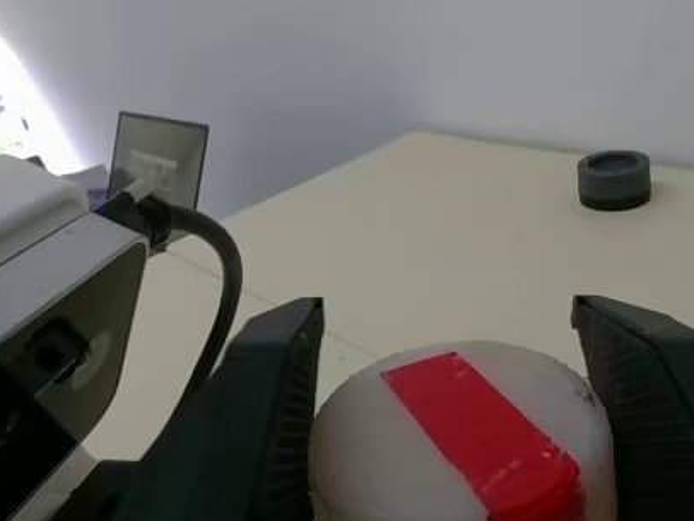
Question: What distance separates pixel (394, 152) from the pale cap at (458, 485)? A rough figure will do.
Answer: 772 millimeters

Question: What is the true 3D distance from pixel (513, 434) to pixel (69, 315)? A rough figure will do.
Answer: 70 millimeters

Question: the camera and the pale cap at (458, 485) more than 40 millimeters apart?
Answer: yes

Question: Estimate the real-world distance between pixel (276, 405) and pixel (82, 228). A rough figure will do.
Answer: 60 millimeters

Question: Need depth of pixel (82, 228) from the camera. A rough figure will do.
Answer: 115 millimeters

Question: Report the depth value at pixel (211, 388). A rough figure will do.
Answer: 75 millimeters

